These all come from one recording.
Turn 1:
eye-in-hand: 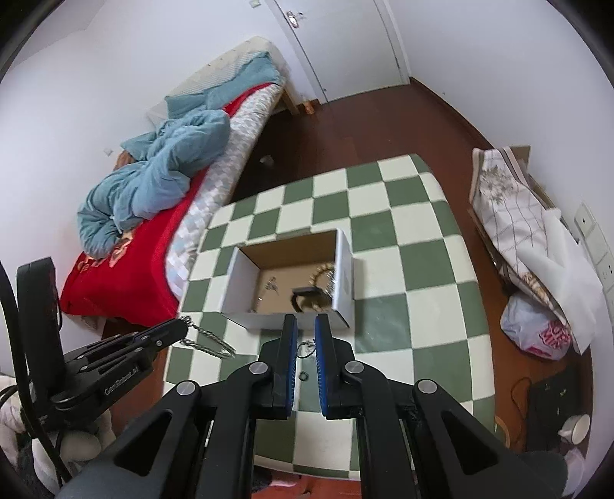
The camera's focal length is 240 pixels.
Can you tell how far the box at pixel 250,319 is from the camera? 12.9in.
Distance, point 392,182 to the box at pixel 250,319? 14.2in.
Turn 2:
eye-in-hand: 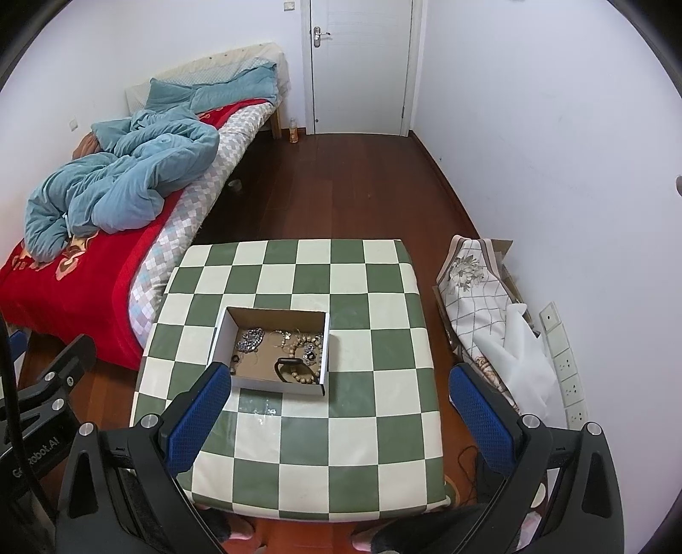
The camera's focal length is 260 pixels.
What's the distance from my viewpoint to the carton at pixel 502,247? 32.5in.
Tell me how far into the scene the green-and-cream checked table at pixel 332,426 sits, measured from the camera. 14.9in.
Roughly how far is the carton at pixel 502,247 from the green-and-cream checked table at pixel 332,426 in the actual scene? 33.2in.
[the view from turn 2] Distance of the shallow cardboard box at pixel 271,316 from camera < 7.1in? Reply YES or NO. NO.
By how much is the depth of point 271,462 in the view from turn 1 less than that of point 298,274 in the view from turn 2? 12.6in.
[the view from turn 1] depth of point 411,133 48.3in.
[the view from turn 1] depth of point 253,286 16.3in.
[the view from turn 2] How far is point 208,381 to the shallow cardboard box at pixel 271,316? 14.0in.
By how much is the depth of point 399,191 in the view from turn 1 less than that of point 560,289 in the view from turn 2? 8.6in.
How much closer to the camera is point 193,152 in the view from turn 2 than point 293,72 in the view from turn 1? 42.2in.
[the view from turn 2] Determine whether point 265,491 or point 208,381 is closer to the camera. Point 208,381.
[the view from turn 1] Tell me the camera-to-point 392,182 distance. 16.9in.
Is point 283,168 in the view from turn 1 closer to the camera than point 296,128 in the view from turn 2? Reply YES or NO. YES.
